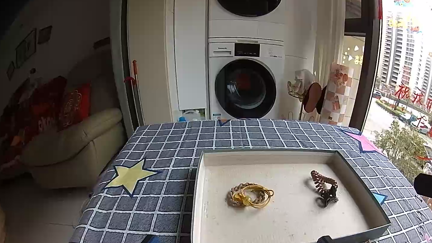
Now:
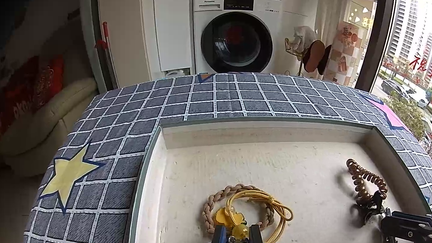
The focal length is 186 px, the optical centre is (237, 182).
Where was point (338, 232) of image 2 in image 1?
[304, 208]
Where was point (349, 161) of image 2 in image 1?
[312, 171]
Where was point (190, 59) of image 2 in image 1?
[205, 101]
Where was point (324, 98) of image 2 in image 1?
[307, 136]
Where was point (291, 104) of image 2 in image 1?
[282, 141]
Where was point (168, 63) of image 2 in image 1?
[186, 103]
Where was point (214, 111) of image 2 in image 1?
[231, 146]
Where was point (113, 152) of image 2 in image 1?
[167, 165]
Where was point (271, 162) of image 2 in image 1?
[265, 173]
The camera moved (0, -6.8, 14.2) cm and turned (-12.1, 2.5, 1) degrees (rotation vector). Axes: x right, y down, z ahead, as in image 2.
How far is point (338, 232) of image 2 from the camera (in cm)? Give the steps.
Same point in image 1: (304, 208)
Lens distortion: too large to triangulate
Depth by eye ≈ 14.4 cm
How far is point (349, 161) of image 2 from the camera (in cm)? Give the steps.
Same point in image 1: (312, 171)
Lens distortion: too large to triangulate
Depth by eye ≈ 17.5 cm
